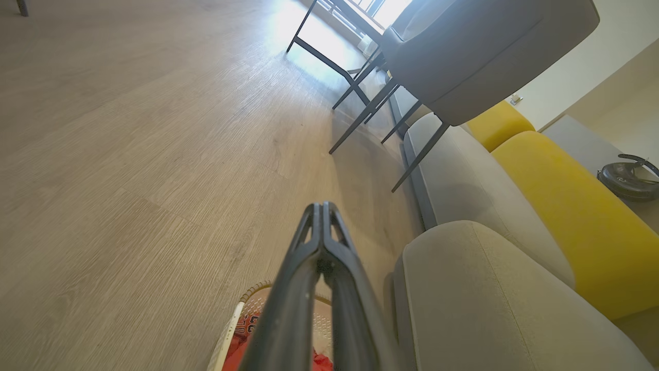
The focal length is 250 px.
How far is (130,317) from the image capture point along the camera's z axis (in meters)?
0.398

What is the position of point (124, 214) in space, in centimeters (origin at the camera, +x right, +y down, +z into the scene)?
(-41.5, 7.7, 50.3)

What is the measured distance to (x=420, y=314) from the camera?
0.603 metres

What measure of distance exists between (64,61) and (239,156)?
53.4 centimetres

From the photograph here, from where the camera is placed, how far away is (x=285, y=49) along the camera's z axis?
1.760 metres

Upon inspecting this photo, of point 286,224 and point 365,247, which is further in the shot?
point 365,247

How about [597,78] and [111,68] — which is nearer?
[111,68]

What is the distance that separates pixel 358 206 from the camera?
39.99 inches

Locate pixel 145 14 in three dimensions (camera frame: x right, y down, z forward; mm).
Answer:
(-776, -690, 1033)

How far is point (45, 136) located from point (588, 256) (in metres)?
1.874

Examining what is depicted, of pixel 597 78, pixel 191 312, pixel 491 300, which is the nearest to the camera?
pixel 191 312

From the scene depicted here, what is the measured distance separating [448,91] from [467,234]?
1.872 feet

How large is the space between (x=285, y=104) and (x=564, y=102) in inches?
95.25

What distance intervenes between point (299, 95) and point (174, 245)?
105.6 cm

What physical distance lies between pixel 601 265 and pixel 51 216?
1.768 metres

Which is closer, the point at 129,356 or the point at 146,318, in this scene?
the point at 129,356

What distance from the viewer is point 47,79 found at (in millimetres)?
592

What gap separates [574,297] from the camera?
61.5 cm

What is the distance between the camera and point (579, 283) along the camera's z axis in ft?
3.304

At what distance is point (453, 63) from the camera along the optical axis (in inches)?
34.54

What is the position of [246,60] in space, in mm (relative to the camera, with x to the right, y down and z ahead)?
(-418, -597, 1289)

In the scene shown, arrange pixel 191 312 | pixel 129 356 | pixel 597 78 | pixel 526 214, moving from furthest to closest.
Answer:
pixel 597 78, pixel 526 214, pixel 191 312, pixel 129 356

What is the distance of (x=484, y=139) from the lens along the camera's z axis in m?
2.040
